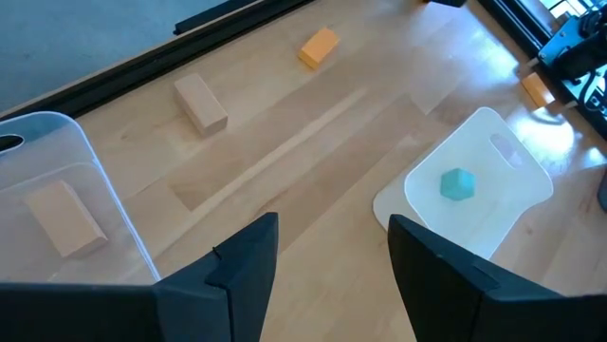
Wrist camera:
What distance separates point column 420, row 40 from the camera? 52.8 cm.
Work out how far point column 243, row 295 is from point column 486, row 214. 45.8 cm.
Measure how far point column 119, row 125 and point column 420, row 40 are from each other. 48.1 cm.
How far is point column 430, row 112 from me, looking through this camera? 47.5 cm.
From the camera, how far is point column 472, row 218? 42.4 cm.
